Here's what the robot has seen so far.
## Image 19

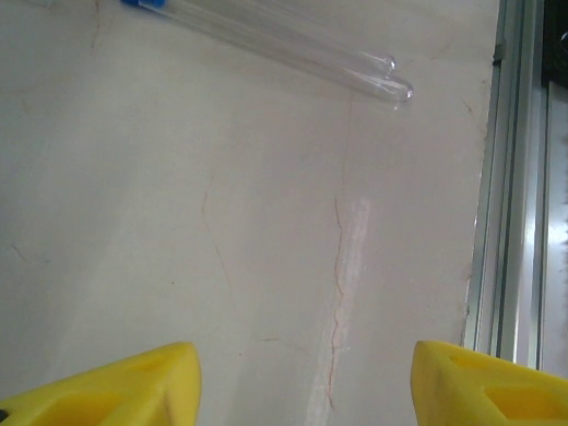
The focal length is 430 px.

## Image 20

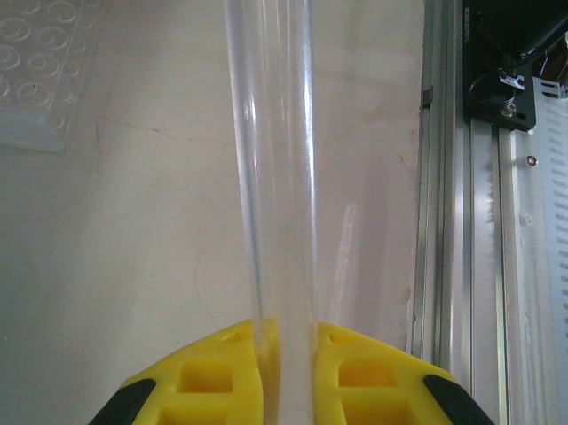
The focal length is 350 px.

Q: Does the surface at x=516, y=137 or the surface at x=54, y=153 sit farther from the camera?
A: The surface at x=516, y=137.
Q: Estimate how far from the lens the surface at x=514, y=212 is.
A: 0.285 m.
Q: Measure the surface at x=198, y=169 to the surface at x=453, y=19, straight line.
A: 0.287 m.
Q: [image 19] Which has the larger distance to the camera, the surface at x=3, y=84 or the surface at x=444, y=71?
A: The surface at x=444, y=71.
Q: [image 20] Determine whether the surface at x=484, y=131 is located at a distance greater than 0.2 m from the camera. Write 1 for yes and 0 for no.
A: 1
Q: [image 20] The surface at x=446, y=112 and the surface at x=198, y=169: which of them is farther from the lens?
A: The surface at x=446, y=112.
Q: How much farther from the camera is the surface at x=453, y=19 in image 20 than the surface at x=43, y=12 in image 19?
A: 0.139 m.
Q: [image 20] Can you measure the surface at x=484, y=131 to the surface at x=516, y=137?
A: 0.034 m.
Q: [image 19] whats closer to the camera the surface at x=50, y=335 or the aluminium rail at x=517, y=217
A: The surface at x=50, y=335.
